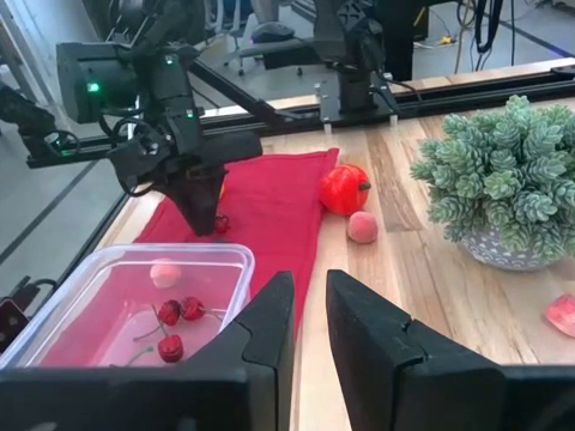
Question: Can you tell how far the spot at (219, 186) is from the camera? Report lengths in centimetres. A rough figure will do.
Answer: 44

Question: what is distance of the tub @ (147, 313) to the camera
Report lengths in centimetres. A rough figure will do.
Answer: 38

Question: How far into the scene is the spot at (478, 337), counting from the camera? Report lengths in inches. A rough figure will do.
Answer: 12

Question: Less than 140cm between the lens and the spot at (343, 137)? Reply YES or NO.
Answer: YES

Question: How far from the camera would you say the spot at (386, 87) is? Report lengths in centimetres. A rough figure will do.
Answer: 68

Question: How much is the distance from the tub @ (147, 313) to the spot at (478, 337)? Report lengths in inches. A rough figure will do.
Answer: 12

